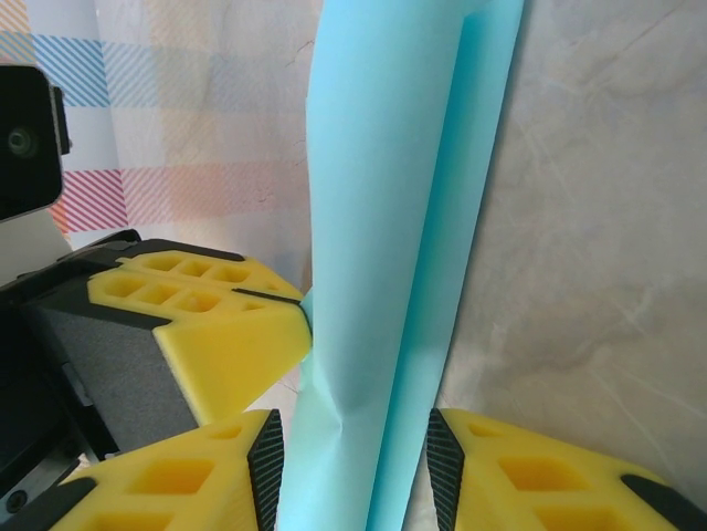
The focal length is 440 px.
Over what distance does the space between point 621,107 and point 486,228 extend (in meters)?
0.030

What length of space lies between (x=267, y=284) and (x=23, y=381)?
7.4cm

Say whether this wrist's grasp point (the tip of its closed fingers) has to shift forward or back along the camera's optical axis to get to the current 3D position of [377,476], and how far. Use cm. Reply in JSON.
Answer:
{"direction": "forward", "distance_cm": 2.5}

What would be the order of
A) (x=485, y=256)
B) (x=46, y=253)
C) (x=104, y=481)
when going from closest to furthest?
(x=104, y=481) < (x=485, y=256) < (x=46, y=253)

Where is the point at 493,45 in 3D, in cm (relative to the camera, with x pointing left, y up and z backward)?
(-2.5, 3.8, -7.3)

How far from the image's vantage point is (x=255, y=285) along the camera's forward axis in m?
0.132

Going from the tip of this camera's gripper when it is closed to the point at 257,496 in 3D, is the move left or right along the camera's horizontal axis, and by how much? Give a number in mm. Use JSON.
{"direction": "left", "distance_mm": 17}

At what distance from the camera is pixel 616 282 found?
0.214 ft

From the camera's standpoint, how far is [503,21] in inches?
2.81

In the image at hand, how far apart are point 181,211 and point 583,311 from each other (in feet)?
0.952

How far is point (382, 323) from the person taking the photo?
3.50 inches

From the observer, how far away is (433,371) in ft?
0.331

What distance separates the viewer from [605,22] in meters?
0.061

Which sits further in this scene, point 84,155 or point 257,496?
point 84,155

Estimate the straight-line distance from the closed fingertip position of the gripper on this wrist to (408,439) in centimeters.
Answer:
2.3

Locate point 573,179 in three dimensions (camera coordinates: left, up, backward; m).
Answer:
(-0.036, 0.014, -0.068)

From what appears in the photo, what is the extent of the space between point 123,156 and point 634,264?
0.590 meters

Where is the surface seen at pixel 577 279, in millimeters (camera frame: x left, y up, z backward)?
(-37, -2, -70)

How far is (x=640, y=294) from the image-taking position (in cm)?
6.2

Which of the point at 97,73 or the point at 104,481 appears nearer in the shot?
the point at 104,481

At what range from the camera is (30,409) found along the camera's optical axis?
12.5cm

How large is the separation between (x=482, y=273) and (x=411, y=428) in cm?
4.6

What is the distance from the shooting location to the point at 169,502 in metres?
0.057

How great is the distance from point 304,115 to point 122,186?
0.614 m

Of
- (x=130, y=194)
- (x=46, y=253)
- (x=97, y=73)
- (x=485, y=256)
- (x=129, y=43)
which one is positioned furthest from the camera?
(x=97, y=73)

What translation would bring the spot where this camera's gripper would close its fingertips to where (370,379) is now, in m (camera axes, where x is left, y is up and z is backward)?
(-0.003, 0.010, -0.003)

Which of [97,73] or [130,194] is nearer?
[130,194]
